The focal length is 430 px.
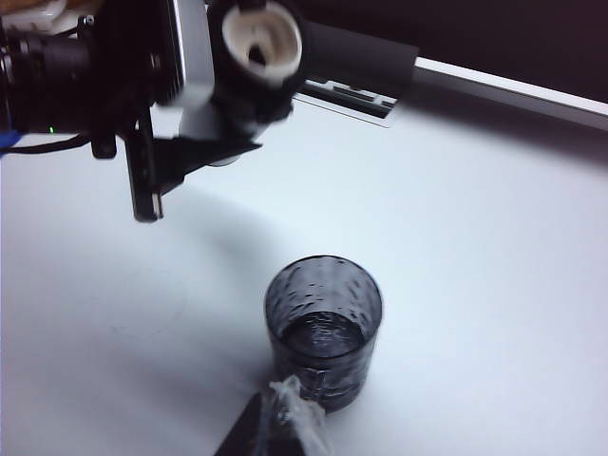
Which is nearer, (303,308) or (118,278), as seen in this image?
(303,308)

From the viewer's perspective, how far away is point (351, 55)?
63.1 centimetres

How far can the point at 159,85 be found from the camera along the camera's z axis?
22.2 cm

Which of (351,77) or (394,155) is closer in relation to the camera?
(394,155)

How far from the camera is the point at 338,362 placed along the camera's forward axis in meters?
0.258

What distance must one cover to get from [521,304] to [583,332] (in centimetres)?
5.2

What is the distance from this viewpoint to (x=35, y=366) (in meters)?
0.352

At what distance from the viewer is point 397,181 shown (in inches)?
19.20

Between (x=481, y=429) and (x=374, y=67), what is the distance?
48.8 cm

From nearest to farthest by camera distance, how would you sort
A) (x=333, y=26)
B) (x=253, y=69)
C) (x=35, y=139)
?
1. (x=253, y=69)
2. (x=35, y=139)
3. (x=333, y=26)

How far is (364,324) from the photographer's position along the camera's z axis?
0.323m

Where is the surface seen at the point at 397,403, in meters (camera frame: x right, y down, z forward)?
(0.067, 0.134, 0.328)

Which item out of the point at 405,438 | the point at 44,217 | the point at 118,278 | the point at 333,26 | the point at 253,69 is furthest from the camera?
the point at 333,26

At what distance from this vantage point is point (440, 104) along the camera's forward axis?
1.926ft

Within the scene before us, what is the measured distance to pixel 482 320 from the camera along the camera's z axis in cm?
37.2

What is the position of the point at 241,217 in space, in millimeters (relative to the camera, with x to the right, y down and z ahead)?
(-72, -10, 456)

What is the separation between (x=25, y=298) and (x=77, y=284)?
45 millimetres

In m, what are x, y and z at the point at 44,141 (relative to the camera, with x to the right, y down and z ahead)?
(-0.336, -0.109, 0.550)

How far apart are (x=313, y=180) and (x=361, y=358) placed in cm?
26.2

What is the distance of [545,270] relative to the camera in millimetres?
406

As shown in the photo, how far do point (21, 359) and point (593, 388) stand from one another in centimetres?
45.6

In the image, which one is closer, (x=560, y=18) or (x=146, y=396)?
(x=146, y=396)

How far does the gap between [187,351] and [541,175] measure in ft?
1.375
